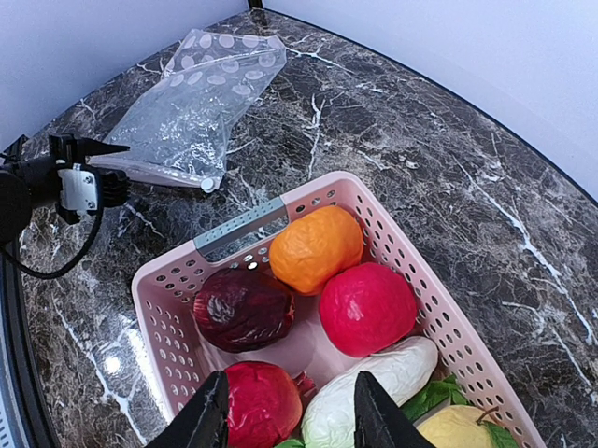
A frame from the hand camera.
Question: When the basket at <166, 284> is dragged toward the photo's centre, which side of it trails, left or right?
Answer: left

Question: If the camera were level and pointing due north, would the basket at <166, 284> be toward the east or west?
Answer: west

